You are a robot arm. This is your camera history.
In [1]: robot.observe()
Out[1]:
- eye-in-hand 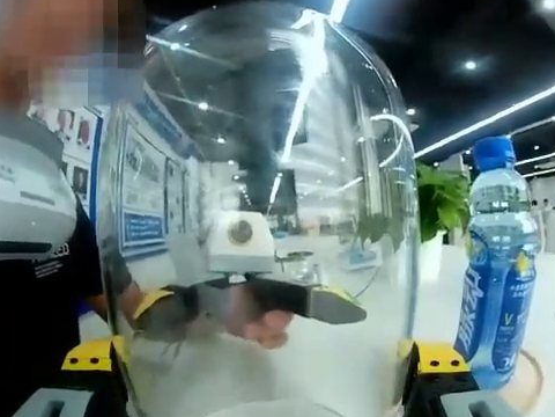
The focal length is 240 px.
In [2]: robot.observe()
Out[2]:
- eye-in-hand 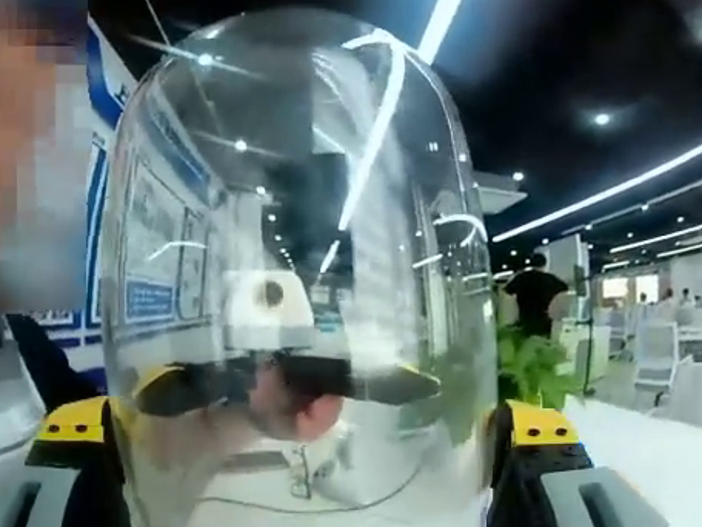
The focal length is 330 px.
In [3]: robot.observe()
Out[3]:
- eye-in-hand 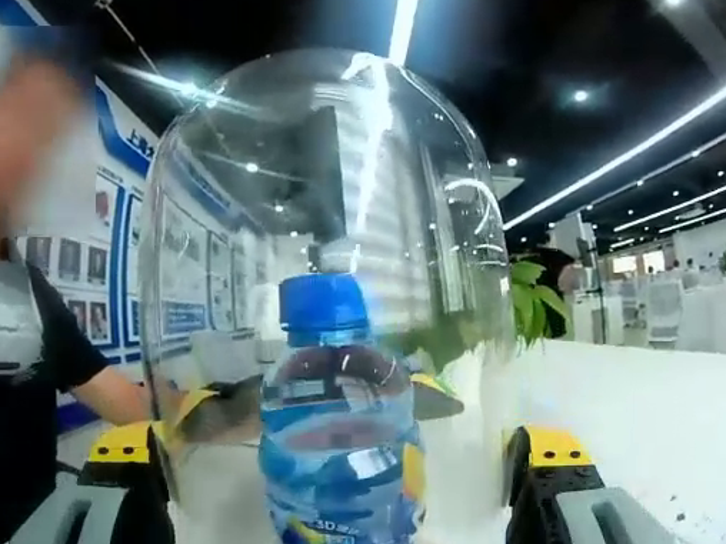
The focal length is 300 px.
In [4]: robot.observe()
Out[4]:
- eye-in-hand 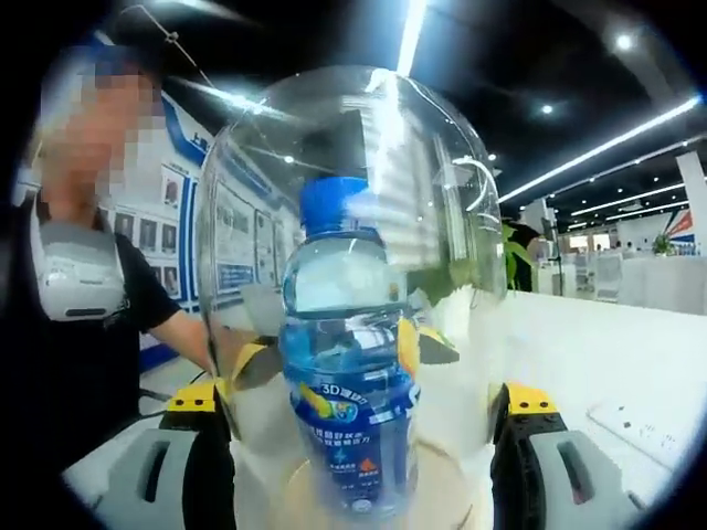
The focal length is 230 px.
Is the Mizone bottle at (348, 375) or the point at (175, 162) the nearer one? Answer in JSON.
{"estimate": "Mizone bottle at (348, 375)"}
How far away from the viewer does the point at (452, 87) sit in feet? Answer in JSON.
{"estimate_ft": 6.0}
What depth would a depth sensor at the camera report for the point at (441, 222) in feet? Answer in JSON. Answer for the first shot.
{"estimate_ft": 1.5}
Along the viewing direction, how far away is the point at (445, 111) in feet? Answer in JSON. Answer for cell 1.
{"estimate_ft": 9.7}
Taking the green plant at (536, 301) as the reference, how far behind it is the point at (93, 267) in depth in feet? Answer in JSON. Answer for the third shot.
{"estimate_ft": 2.6}
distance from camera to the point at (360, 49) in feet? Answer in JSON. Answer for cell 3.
{"estimate_ft": 6.2}
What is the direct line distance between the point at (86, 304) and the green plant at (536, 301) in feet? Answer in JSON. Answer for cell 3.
{"estimate_ft": 6.6}
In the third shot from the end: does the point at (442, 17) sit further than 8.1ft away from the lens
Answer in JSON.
{"estimate": false}
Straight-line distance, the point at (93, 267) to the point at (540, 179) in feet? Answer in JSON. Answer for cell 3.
{"estimate_ft": 15.6}
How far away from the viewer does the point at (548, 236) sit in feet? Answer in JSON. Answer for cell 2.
{"estimate_ft": 14.1}
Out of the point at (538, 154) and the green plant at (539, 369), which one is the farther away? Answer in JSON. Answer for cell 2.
{"estimate": "point at (538, 154)"}
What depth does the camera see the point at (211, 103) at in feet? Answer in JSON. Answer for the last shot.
{"estimate_ft": 5.2}
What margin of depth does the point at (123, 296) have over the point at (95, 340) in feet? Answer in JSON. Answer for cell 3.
{"estimate_ft": 1.1}
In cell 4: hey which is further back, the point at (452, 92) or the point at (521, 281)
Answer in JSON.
{"estimate": "point at (521, 281)"}
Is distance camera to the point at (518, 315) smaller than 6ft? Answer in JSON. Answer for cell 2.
{"estimate": false}
